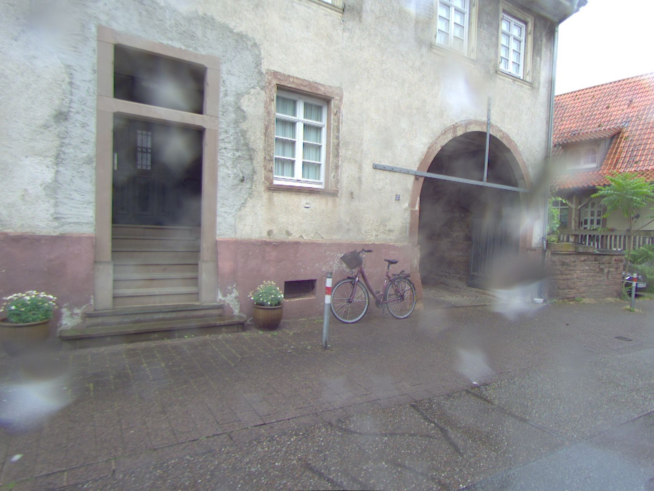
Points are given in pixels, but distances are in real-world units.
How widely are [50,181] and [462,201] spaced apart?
9673 mm

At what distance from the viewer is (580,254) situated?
10614mm

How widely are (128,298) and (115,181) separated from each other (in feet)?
7.67

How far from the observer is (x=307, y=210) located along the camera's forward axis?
6613 millimetres

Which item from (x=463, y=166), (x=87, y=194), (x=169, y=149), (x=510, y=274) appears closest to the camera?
(x=87, y=194)

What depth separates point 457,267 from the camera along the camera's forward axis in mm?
11740

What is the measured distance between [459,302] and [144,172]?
687 cm

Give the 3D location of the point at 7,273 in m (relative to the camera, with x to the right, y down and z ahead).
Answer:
(-3.53, 0.30, 4.60)

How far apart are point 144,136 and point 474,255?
8450 millimetres

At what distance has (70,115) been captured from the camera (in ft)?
16.2

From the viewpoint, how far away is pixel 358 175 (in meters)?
7.09

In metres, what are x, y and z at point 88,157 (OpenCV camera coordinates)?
(-2.90, -1.03, 5.04)

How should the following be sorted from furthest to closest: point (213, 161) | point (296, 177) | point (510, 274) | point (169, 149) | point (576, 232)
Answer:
point (576, 232) > point (510, 274) > point (169, 149) > point (296, 177) > point (213, 161)

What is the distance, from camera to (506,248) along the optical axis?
1017cm

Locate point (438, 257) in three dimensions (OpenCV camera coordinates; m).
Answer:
(3.46, 0.37, 12.29)

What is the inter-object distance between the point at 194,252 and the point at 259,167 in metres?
1.75

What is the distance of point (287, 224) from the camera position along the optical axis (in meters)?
6.41

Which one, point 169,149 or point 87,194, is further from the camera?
point 169,149

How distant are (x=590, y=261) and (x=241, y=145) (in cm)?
992

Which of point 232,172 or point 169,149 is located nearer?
point 232,172

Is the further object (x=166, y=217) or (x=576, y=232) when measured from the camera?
(x=576, y=232)

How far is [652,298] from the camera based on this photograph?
11.2m

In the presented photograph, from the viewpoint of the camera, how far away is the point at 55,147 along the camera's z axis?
482cm
